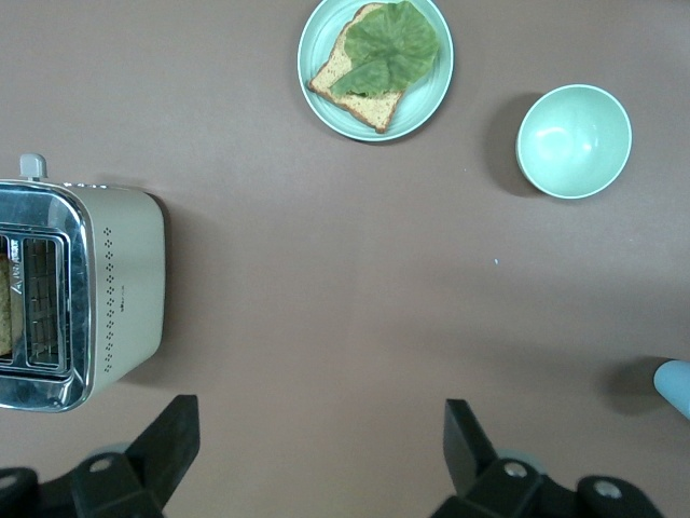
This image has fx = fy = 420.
> From the wrist cam's point of view, where is the toaster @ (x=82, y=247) relative to the gripper's aim, horizontally and vertically?
A) right 10.4 inches, then down 2.2 inches
B) right 10.4 inches, then up 2.2 inches
C) left 10.4 inches, then up 2.2 inches
D) left 10.4 inches, then down 2.2 inches
C) left 10.4 inches, then up 2.2 inches
> Question for the scene: gripper goes 7 inches ahead in its facing direction — is the toaster still beyond it?
A) Yes
B) No
A) Yes
